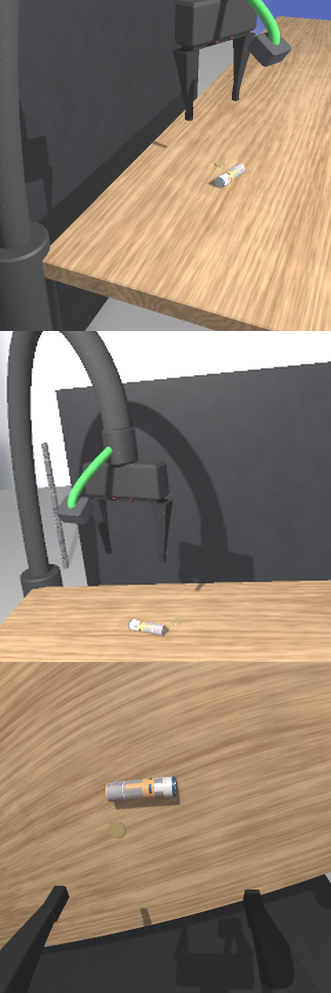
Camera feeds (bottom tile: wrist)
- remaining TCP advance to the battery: 108 millimeters
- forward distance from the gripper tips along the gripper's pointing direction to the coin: 124 millimeters
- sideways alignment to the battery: 22 millimeters left
